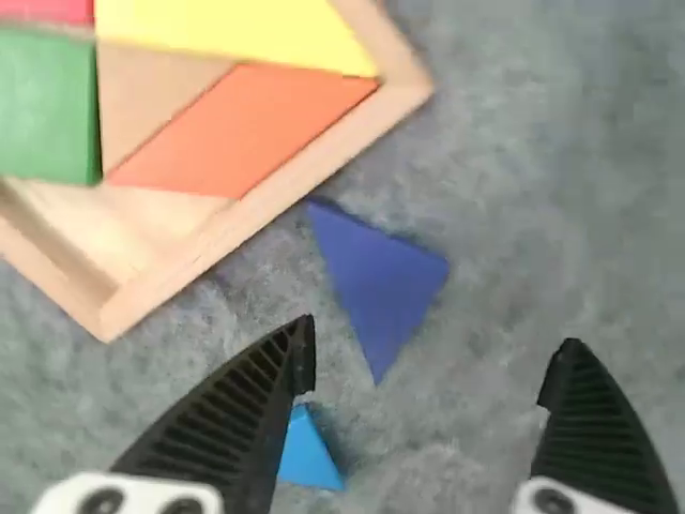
depth of the spot at pixel (577, 353)
About 11.0 centimeters.
Is the spot at pixel (299, 34) less than 6.8 centimeters out from the lens?
No.
Find the distance between the spot at pixel (490, 32) and the camera.
About 13.0 centimeters.
how far away is the spot at pixel (222, 315) from the camera in this shot
About 15.0 centimeters.
